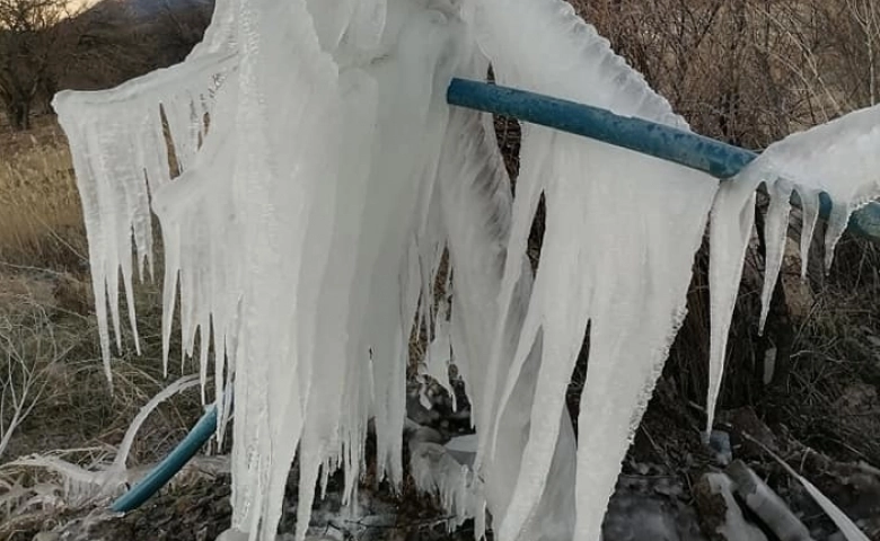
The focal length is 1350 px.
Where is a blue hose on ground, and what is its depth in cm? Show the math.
Position in the image: (169, 464)
Edge pixels: (116, 512), (216, 418)
Apparent span = √((216 − 116)² + (512 − 418)²) = 137 px
Real span ≈ 36.0 cm
Depth = focal length × real span ÷ apparent span = 1350 × 36.0 ÷ 137 = 354.7 cm
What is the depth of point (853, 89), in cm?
448.3
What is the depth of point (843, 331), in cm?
419.3
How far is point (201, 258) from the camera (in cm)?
246.7
